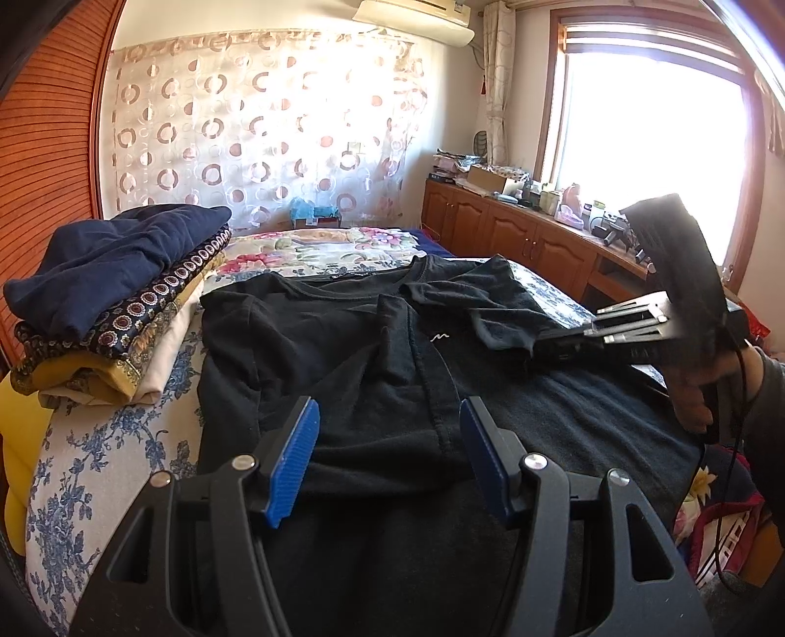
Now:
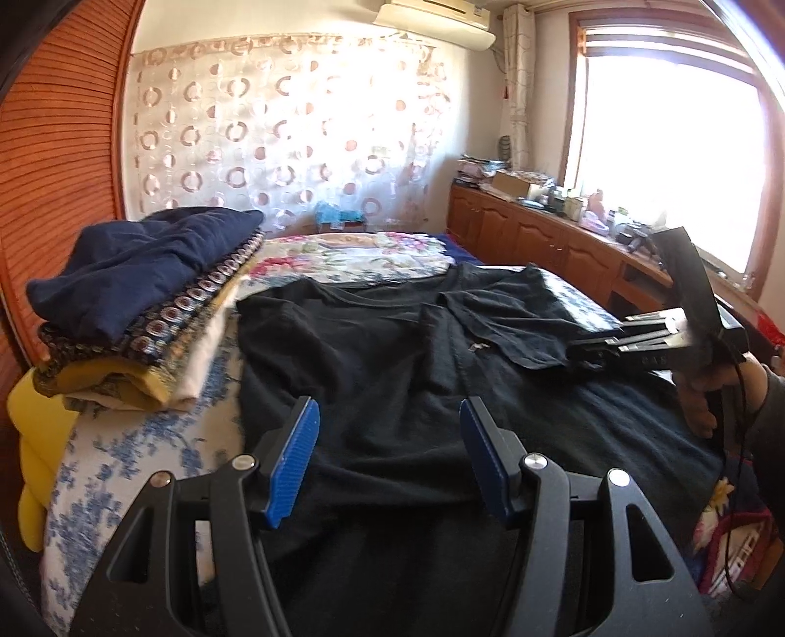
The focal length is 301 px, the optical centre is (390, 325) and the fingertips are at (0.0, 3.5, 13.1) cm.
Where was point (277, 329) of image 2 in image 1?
[238, 323]
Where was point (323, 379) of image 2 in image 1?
[280, 372]
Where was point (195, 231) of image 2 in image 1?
[160, 228]
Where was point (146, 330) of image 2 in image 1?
[112, 324]
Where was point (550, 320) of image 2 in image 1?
[516, 310]
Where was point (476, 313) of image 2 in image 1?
[439, 304]
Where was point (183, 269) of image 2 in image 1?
[149, 266]
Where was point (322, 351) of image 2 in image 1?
[280, 343]
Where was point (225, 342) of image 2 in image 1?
[190, 337]
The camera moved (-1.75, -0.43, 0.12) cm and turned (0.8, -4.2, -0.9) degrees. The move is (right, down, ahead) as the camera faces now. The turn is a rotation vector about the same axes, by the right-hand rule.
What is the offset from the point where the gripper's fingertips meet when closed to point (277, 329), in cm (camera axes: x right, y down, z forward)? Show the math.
Match in image 1: (238, 323)
Lens distortion: too large to triangulate
Depth by eye ≈ 24.7 cm
Right of the camera ≈ -9.8 cm
Down from the camera ≈ 0.4 cm
From the fingertips = (right, down, depth) − fingertips = (-9.8, 0.4, 24.7) − (0.0, 3.5, 13.1) = (-9.8, -3.1, 11.6) cm
Would the fingertips close on that exact spot? no
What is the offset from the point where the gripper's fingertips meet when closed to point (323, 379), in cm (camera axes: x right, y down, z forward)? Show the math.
Match in image 1: (280, 372)
Lens distortion: too large to triangulate
Depth by eye ≈ 21.6 cm
Right of the camera ≈ -5.0 cm
Down from the camera ≈ 4.0 cm
From the fingertips = (right, down, depth) − fingertips = (-5.0, 4.0, 21.6) − (0.0, 3.5, 13.1) = (-5.0, 0.5, 8.5) cm
Would the fingertips close on that exact spot? no
